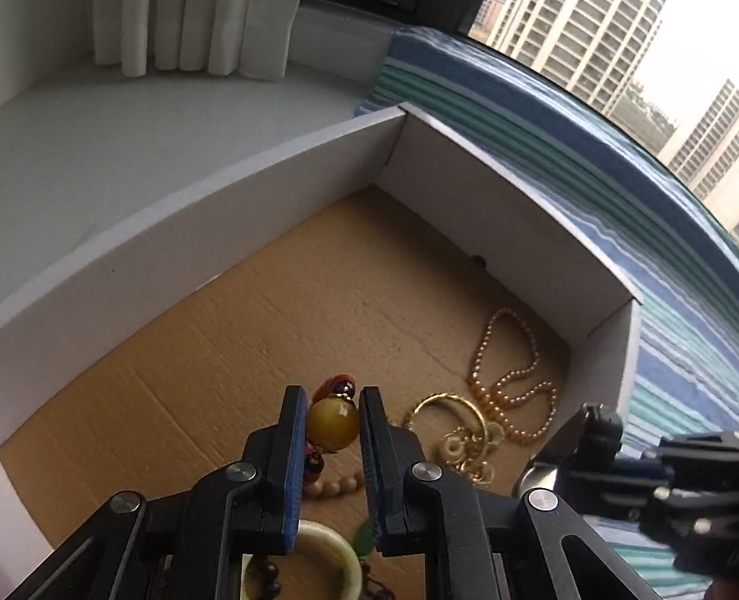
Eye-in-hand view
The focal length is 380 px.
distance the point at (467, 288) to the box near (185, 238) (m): 0.26
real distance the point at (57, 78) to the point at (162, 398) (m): 0.60
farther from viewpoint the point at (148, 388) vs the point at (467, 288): point at (467, 288)
